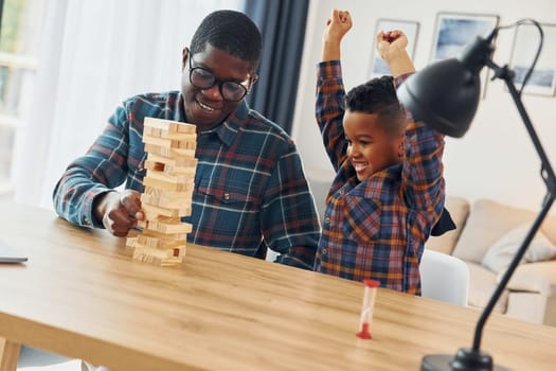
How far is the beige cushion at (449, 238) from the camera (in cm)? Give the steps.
Opposite edges: (461, 197), (437, 251)
Actual size: about 38.5 cm
Size in pixels = sqrt((461 - 437)^2 + (251 - 197)^2) = 59 px
Focal length: about 740 px
Distance = focal length * actual size / size in pixels = 740 * 38.5 / 59 = 482.9 cm
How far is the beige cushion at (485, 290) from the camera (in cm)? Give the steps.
Opposite edges: (480, 265), (480, 309)
Actual size: about 23.7 cm
Size in pixels = 309 - 265 = 44 px
Distance = focal length * actual size / size in pixels = 740 * 23.7 / 44 = 398.6 cm
